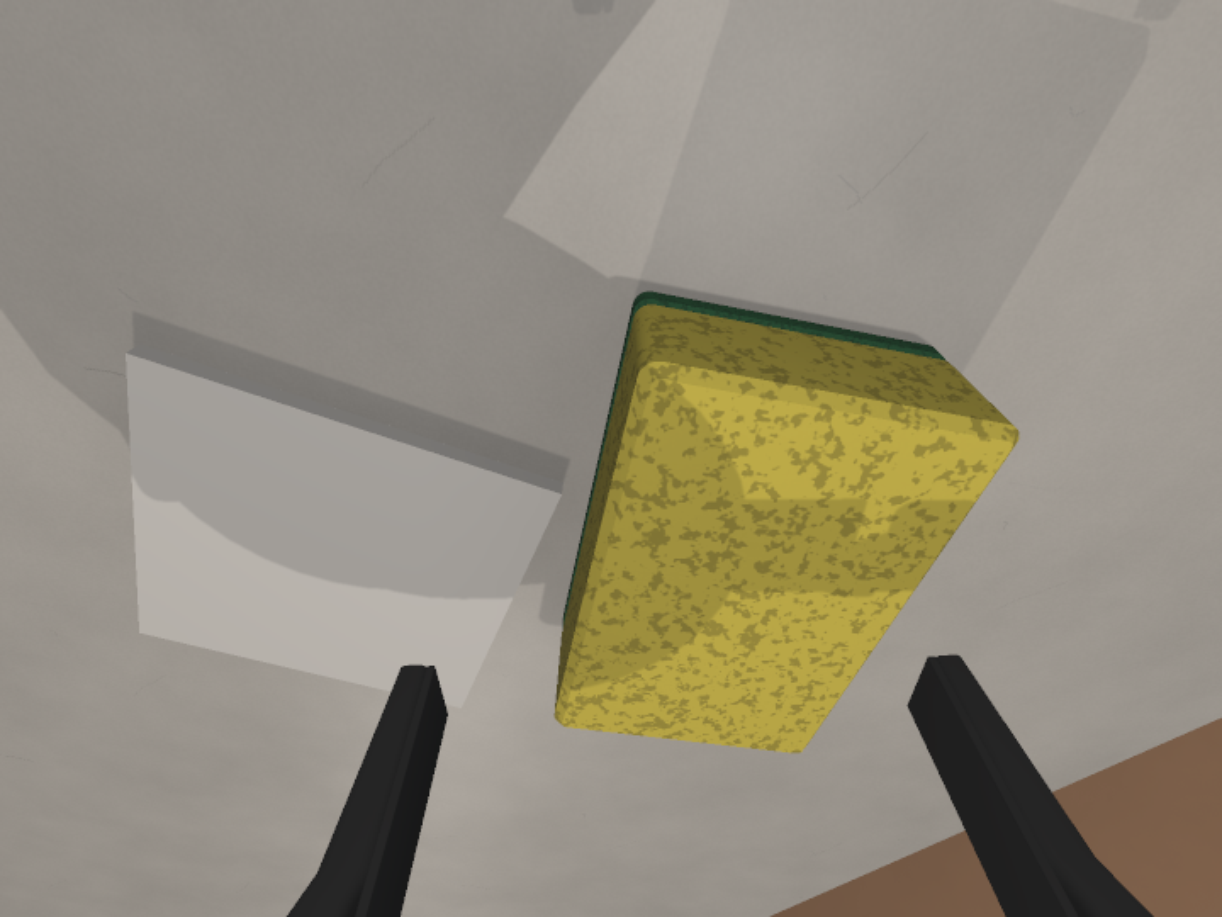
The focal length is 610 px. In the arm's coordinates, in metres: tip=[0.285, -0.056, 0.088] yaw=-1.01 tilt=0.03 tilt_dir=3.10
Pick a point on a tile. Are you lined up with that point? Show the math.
Tile: pixel (318, 530)
Spot straight below the gripper: (668, 577)
Offset right in the picture ≈ -0.082 m
Offset up in the picture ≈ -0.012 m (measured in the arm's xy plane; from this camera angle, the point appears above the landing spot)
Picture right, in the arm's axes = (cos(yaw), sin(yaw)) = (cos(-1.01), sin(-1.01)) = (0.532, -0.847)
Picture up, in the arm's axes = (-sin(yaw), cos(yaw)) = (0.847, 0.532)
Move = offset right * picture right + offset up * picture up = -0.082 * (0.532, -0.847) + (-0.012) * (0.847, 0.532) = (-0.054, 0.063) m
Target = tip + move = (0.285, -0.056) + (-0.054, 0.063) = (0.231, 0.007) m
Length of the move = sqrt((-0.054)^2 + 0.063^2) = 0.083 m
Lined up (within 0.02 m)? 0.083 >= 0.02, so no
